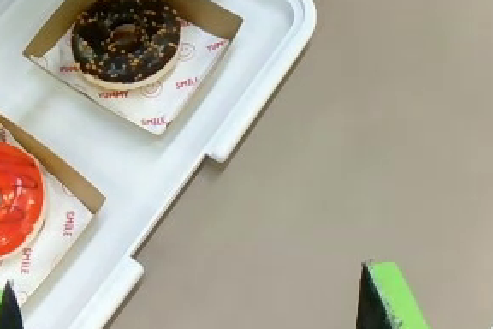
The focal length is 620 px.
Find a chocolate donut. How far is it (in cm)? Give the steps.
Position in the image: (125, 38)
Endpoints: (72, 39), (178, 39)
Apparent span = 178 - 72 = 106 px
Actual span ~ 9.0 cm
Distance from the camera = focal length * actual span / apparent span = 620 * 9.0 / 106 = 52.6 cm
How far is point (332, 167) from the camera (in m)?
0.49
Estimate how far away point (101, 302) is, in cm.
42.3
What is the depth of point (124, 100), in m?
0.51
